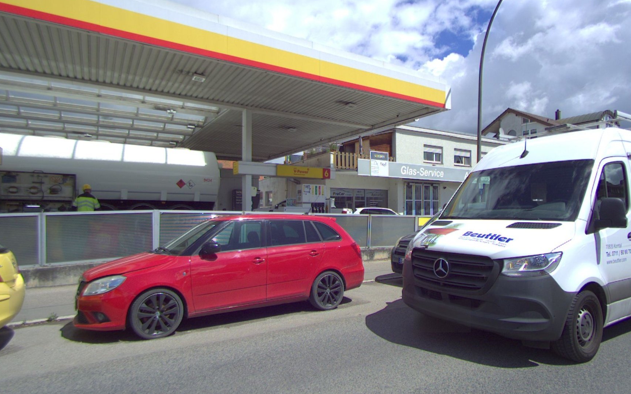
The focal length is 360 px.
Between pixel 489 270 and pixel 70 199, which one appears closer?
pixel 489 270

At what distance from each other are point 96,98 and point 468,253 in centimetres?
1392

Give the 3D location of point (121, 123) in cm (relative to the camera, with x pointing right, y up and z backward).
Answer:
(-938, 341, -1751)

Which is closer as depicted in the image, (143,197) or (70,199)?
(70,199)

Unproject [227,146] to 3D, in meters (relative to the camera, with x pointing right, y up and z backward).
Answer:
(-5.69, 3.13, -23.28)

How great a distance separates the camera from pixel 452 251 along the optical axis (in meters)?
4.29

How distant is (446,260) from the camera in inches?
175

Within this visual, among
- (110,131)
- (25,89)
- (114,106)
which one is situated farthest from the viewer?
(110,131)

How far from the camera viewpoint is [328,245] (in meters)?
5.71

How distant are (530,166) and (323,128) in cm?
1353

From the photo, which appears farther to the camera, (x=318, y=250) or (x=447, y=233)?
(x=318, y=250)

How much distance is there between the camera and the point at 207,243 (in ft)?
15.3

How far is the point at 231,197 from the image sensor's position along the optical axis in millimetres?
25656

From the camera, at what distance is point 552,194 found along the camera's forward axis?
210 inches

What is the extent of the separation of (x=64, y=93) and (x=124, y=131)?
7.18 metres

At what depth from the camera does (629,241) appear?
4.26 m

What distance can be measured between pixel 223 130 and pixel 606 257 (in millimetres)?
17186

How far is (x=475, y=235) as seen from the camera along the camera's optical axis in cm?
419

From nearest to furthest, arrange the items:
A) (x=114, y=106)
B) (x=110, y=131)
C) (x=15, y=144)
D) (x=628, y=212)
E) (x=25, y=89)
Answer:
(x=628, y=212)
(x=15, y=144)
(x=25, y=89)
(x=114, y=106)
(x=110, y=131)

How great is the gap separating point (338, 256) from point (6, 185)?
11.0 meters

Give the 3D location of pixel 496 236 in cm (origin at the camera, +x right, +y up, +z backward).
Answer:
(202, -42, -403)

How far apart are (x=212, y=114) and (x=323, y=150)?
28.4 ft

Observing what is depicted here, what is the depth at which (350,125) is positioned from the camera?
1749 cm
